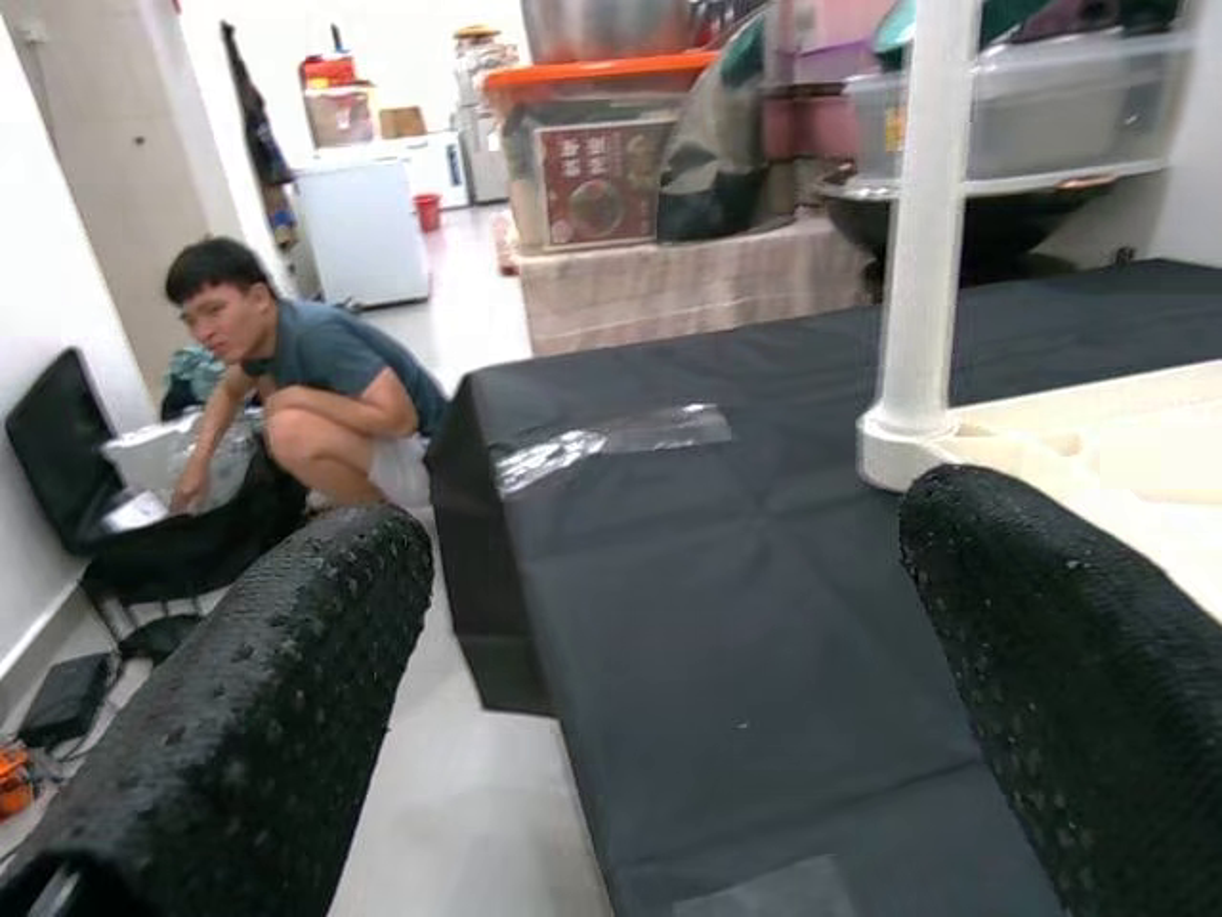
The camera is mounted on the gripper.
Determine the length of the leg @ (329, 457). Answer in a sentence.
It's 0.20m long.

How wide does the leg @ (329, 457) measure? Tell me briefly.
Roughly 0.14m.

camera to the leg @ (329, 457) distance pls
Tell me briefly.
1.47m, roughly.

